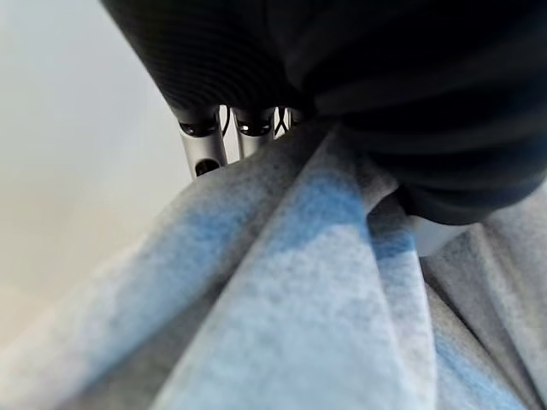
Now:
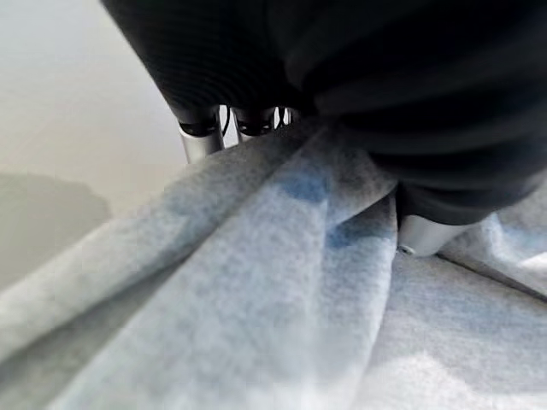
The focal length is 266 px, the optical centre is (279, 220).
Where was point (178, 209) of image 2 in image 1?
moved
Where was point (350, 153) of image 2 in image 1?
moved
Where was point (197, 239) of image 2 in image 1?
moved
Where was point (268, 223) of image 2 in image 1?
moved
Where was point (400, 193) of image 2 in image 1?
on the gripper
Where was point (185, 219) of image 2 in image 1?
moved
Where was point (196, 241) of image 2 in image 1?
moved
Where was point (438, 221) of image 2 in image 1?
on the gripper
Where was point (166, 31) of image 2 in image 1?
on the gripper
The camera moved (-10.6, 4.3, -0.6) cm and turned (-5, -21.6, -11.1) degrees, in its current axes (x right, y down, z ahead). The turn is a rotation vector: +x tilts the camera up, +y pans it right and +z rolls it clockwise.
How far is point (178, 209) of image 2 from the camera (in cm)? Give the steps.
In image 1: it moved, so can't triangulate
Estimated depth ~ 8.2 cm
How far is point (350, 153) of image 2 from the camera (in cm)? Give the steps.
In image 1: it moved, so can't triangulate
Estimated depth ~ 9.8 cm
